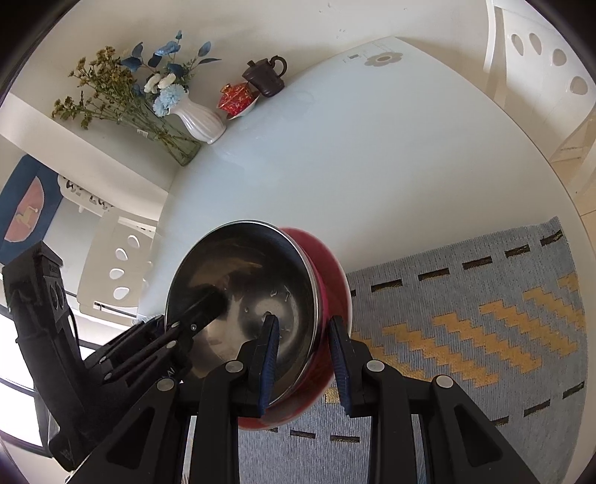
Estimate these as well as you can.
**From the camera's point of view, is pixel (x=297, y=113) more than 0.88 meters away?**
no

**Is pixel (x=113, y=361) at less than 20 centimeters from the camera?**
yes

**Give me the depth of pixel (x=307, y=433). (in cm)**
Maybe 14.7 centimeters.

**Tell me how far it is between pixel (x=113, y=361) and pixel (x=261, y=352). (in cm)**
roughly 12.7 centimeters

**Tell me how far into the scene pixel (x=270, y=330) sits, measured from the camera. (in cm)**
It's roughly 10.1 centimeters from the lens.

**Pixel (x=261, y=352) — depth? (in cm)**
8.6 centimeters.

